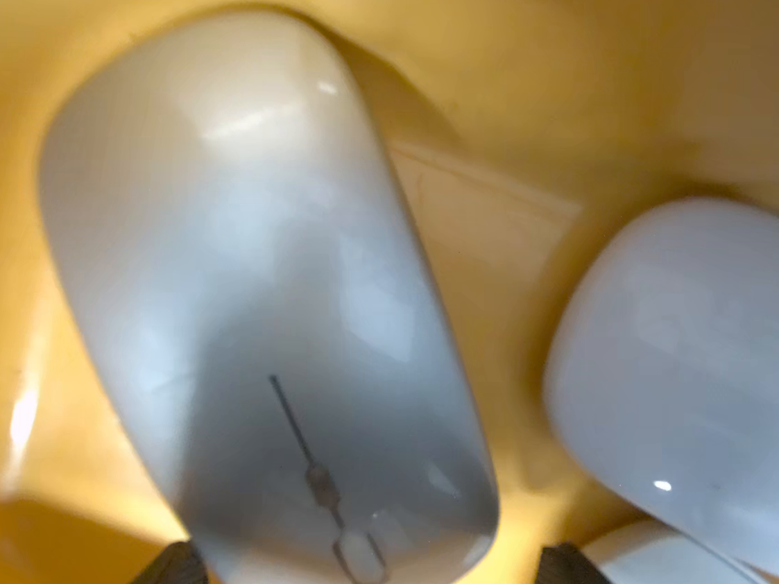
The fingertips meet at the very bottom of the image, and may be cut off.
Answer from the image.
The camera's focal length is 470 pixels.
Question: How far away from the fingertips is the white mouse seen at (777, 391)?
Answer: 80 mm from the fingertips.

